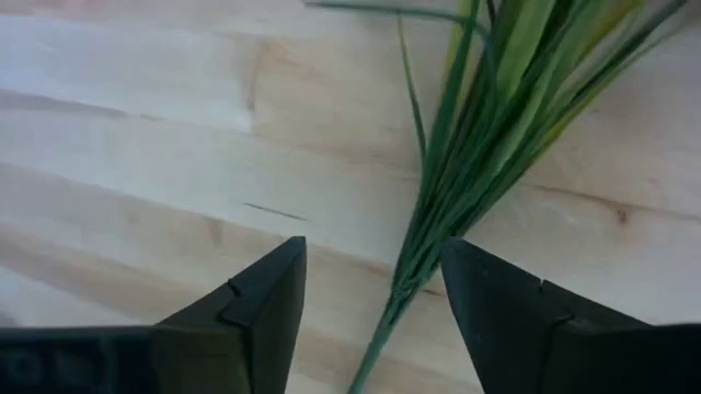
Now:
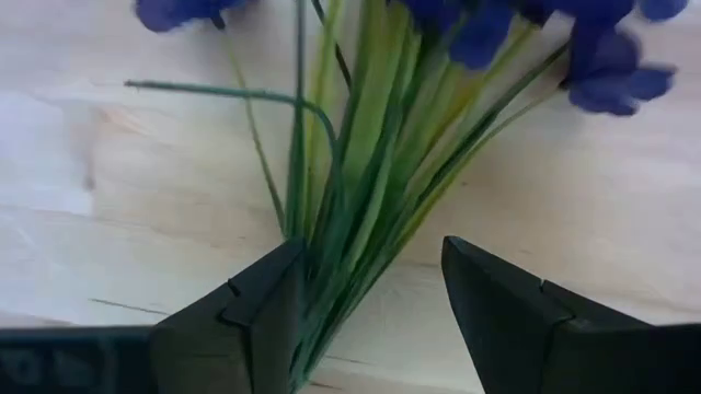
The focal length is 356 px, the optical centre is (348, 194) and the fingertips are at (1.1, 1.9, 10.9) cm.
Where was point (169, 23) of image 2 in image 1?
out of view
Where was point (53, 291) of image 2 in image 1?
[214, 194]
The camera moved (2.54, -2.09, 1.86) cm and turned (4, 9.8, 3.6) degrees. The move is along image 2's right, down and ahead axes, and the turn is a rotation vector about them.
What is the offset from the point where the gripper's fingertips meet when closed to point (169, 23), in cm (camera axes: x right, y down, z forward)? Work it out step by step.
Match in image 1: out of view, so can't triangulate
Depth ≈ 10.8 cm
Right of the camera = (x - centre x) * depth / focal length = (169 - 348) * 10.8 / 356 = -5.4 cm
Down from the camera = (y - centre y) * depth / focal length = (23 - 194) * 10.8 / 356 = -5.2 cm
From the fingertips = (right, down, depth) - fingertips = (-5.4, -5.2, 10.8) - (1.1, 1.9, 10.9) = (-6.5, -7.1, -0.1) cm
Would the fingertips close on that exact spot? no
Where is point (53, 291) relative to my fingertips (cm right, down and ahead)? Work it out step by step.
Match in image 1: (214, 194)
Lens distortion: small
Corrected for the turn = (214, 194) rotated by (-4, -9.8, -3.6) degrees = (139, 231)
Shift in x = 139 - 53 = 86 px
Pixels from centre = 139 - 348 = -209 px
Depth = (focal length * move right - pixels from centre * move ahead) / shift = (356 * 2.54 - (-209) * 1.86) / 86 = (904.24 - (-388.74)) / 86 = 1292.98 / 86 = 15.0 cm
Right of the camera ≈ -12.6 cm
Down from the camera ≈ 4.2 cm
From the fingertips = (right, down, depth) - fingertips = (-12.6, 4.2, 15.0) - (1.1, 1.9, 10.9) = (-13.7, 2.3, 4.1) cm
Would the fingertips close on that exact spot? no
